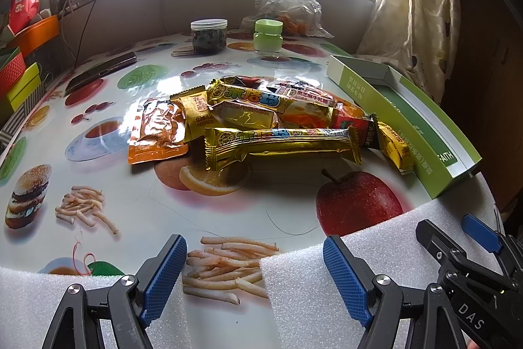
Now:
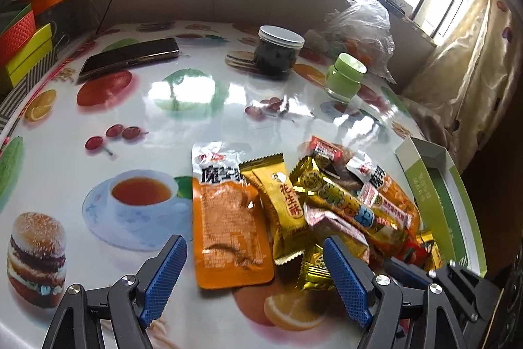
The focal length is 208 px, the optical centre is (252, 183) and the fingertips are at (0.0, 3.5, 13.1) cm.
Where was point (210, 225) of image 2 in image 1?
[143, 129]
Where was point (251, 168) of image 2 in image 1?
[179, 97]
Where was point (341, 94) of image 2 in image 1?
[267, 50]
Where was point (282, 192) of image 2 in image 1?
[194, 100]
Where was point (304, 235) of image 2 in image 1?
[210, 123]
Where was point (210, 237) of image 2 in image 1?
[142, 135]
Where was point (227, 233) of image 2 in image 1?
[153, 129]
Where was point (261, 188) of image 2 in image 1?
[180, 103]
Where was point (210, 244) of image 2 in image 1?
[141, 137]
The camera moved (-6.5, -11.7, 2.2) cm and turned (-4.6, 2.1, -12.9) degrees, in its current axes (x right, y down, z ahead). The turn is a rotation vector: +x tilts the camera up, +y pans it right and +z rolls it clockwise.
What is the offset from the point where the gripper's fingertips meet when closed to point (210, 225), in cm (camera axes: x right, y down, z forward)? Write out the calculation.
In image 1: (143, 129)
Lens distortion: too large to triangulate
Depth ~ 14.0 cm
Right of the camera = (x - centre x) * depth / focal length = (210 - 252) * 14.0 / 208 = -2.8 cm
Down from the camera = (y - centre y) * depth / focal length = (225 - 183) * 14.0 / 208 = 2.8 cm
Offset = (right, down, depth) - fingertips = (-2.8, 2.8, 14.0) - (0.0, 3.5, 13.1) = (-2.8, -0.7, 0.9) cm
Would the fingertips close on that exact spot? maybe
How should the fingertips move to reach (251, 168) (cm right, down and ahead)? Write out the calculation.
In image 1: (179, 97)
Lens distortion: too large to triangulate
Depth ~ 16.5 cm
Right of the camera = (x - centre x) * depth / focal length = (251 - 252) * 16.5 / 208 = -0.1 cm
Down from the camera = (y - centre y) * depth / focal length = (168 - 183) * 16.5 / 208 = -1.2 cm
Offset = (right, down, depth) - fingertips = (-0.1, -1.2, 16.5) - (0.0, 3.5, 13.1) = (-0.1, -4.7, 3.4) cm
Would the fingertips close on that exact spot? no
